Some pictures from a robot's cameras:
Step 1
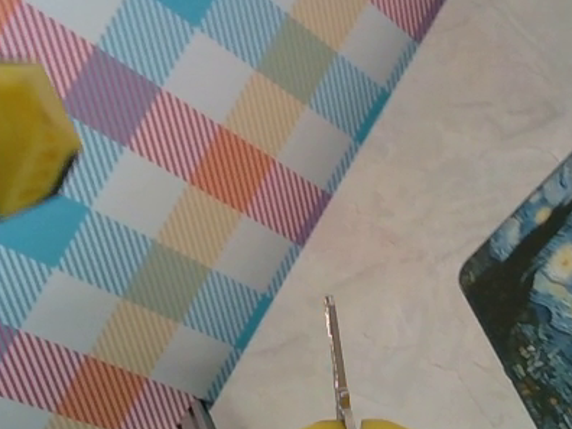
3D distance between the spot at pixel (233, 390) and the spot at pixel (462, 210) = 39 centimeters.
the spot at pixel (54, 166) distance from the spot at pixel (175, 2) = 58 centimeters.
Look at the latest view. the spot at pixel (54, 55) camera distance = 69 centimeters.
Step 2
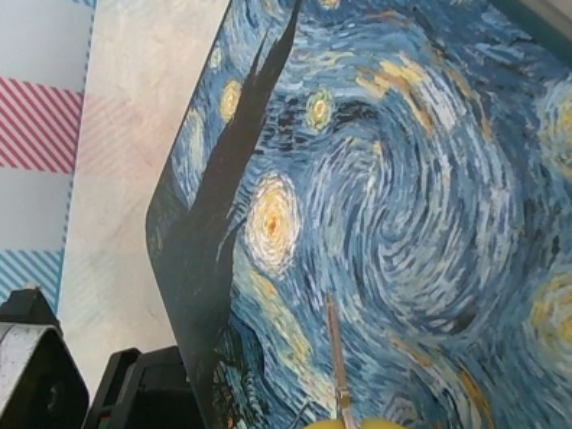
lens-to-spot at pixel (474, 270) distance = 8 centimeters.
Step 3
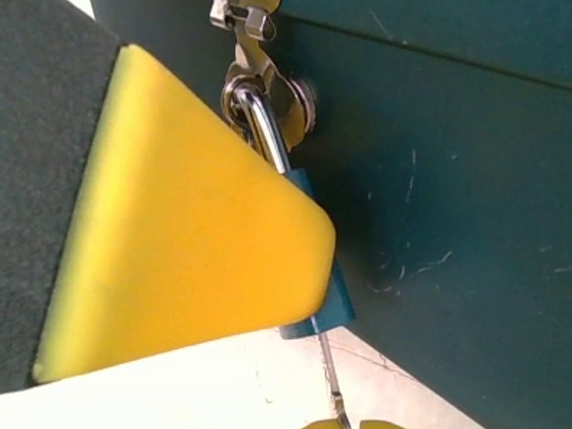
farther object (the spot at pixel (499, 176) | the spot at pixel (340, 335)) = The spot at pixel (340, 335).
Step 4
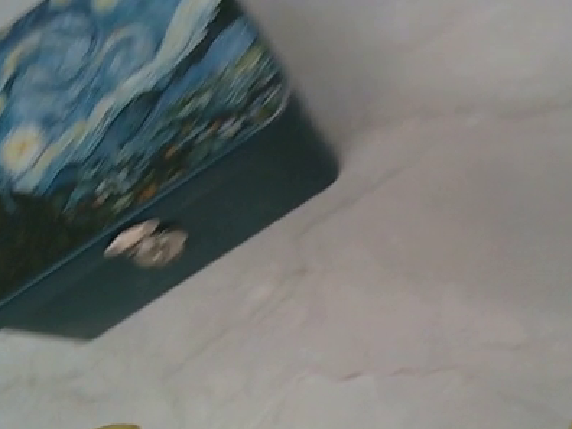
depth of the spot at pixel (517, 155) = 25 centimeters.
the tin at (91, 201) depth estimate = 23 centimeters.
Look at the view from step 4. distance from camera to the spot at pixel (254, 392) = 26 centimeters.
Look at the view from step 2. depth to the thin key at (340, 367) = 11 centimeters.
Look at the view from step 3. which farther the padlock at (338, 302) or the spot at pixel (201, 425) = The spot at pixel (201, 425).
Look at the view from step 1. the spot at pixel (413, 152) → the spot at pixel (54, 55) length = 43 centimeters.
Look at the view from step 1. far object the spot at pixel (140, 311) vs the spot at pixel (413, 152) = The spot at pixel (140, 311).
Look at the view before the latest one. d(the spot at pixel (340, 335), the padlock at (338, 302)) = 10 centimeters.
